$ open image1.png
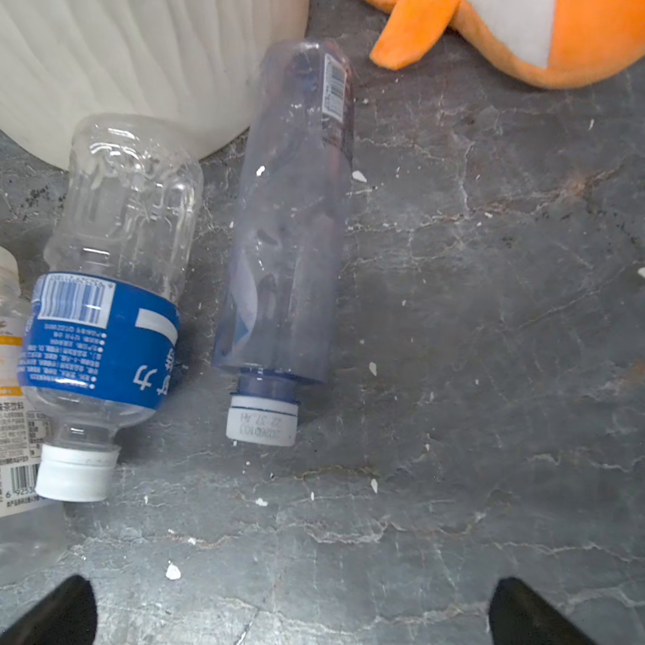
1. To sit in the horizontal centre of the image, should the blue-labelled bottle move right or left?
right
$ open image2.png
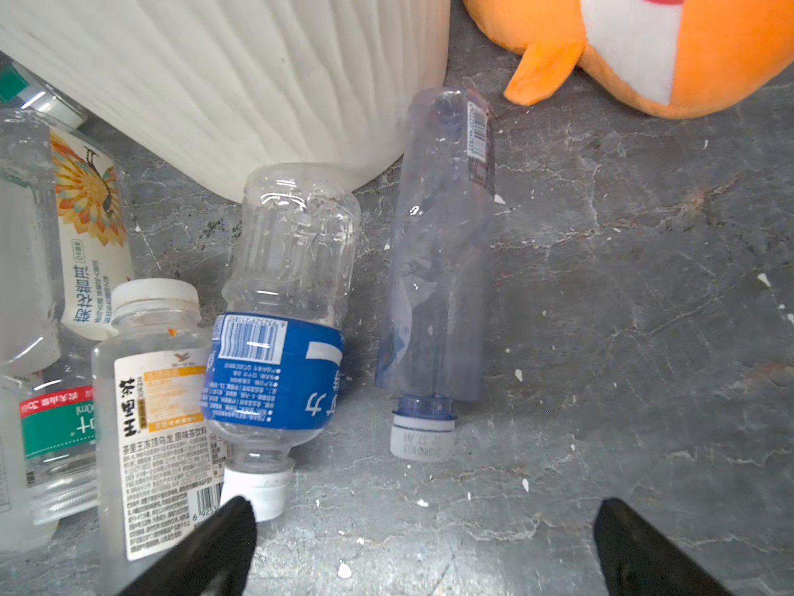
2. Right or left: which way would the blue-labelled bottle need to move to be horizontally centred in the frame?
right
